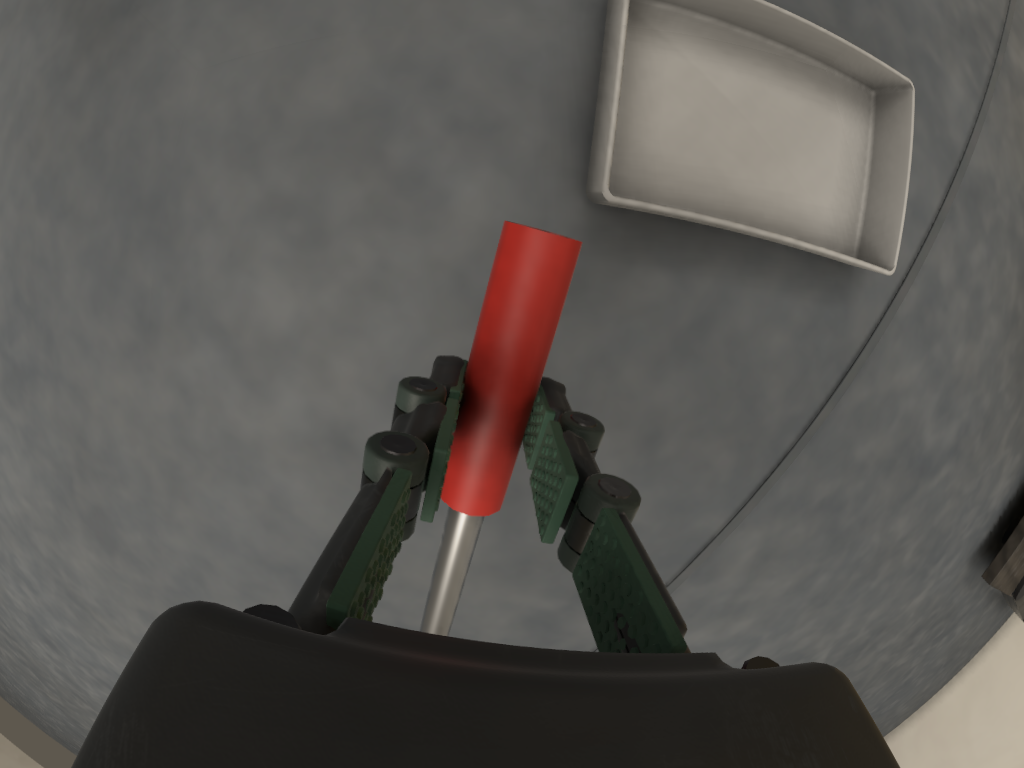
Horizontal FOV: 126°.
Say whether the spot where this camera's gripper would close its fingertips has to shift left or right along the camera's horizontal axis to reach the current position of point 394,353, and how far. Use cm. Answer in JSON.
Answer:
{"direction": "left", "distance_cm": 7.6}

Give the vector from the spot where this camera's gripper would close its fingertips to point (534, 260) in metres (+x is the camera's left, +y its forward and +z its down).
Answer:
(-0.013, -0.026, -0.051)

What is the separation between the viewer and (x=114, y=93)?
0.734 feet

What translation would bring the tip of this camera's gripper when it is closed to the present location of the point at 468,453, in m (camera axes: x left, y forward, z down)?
(0.010, 0.000, 0.014)

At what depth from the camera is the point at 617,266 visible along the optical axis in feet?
0.994

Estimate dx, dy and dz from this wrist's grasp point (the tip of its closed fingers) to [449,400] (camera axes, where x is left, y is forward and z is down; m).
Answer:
(0.013, -0.026, -0.007)

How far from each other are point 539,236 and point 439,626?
0.190 meters

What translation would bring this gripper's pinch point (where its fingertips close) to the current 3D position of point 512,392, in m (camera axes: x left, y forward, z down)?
(-0.006, -0.010, -0.009)

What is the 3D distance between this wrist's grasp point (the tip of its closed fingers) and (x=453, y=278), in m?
0.159

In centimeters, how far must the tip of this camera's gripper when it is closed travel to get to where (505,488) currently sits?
3.2

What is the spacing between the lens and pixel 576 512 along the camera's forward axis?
0.118m

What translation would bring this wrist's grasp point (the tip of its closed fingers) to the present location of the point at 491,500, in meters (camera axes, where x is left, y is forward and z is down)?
(0.002, 0.008, 0.034)

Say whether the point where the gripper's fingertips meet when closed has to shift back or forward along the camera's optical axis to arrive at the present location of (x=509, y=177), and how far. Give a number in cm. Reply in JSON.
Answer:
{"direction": "forward", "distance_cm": 10.9}

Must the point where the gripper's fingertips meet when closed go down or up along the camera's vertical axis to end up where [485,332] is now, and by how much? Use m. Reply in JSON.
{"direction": "up", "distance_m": 0.030}

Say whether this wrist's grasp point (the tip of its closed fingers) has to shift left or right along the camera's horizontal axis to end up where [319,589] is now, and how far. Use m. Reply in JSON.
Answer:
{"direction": "left", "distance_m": 0.024}

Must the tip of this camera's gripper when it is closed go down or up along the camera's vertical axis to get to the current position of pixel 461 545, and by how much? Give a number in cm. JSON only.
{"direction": "down", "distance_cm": 5.8}

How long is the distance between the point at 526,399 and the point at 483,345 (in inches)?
0.97

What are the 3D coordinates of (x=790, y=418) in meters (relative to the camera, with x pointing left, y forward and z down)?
(-0.242, 0.354, 0.030)

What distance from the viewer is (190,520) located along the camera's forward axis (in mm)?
370

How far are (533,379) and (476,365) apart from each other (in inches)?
0.81
